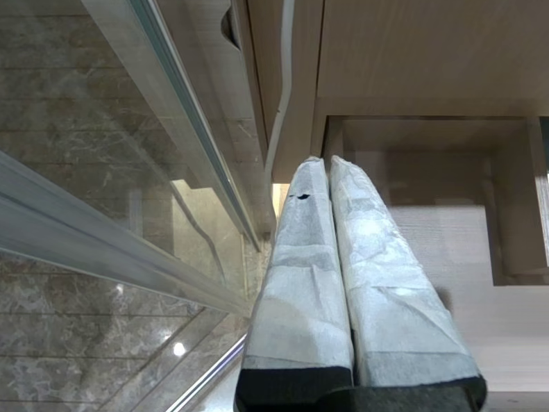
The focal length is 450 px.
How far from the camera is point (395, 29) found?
361mm

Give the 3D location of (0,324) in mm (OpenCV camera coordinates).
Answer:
(-502, 217, 842)

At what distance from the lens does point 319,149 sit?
0.624 meters

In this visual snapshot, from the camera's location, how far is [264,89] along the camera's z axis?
1.509 feet

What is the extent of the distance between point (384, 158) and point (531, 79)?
26.8 centimetres

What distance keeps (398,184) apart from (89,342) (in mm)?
615

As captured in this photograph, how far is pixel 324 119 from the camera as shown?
0.557 meters

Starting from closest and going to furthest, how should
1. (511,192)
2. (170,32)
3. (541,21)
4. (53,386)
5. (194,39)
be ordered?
(170,32), (194,39), (541,21), (511,192), (53,386)

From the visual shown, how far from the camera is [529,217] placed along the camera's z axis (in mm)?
559

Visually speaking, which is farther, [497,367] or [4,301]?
[4,301]

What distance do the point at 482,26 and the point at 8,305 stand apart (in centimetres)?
88.9

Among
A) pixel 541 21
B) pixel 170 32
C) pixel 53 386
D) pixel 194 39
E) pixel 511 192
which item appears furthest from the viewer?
pixel 53 386

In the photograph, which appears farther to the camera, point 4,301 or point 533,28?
point 4,301

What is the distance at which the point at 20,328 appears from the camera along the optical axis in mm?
839

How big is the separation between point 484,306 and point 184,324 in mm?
518

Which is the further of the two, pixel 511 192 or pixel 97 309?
pixel 97 309

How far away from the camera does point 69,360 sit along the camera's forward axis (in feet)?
2.707

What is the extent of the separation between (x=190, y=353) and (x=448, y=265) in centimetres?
48.1

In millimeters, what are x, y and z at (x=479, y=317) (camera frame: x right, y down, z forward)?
(293, 159, 638)

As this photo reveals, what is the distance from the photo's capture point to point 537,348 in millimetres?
629

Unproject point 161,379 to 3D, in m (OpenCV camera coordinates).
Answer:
(-0.203, 0.312, 0.823)

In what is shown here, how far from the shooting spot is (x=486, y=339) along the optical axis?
63.2cm

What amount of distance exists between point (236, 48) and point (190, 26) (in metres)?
0.045
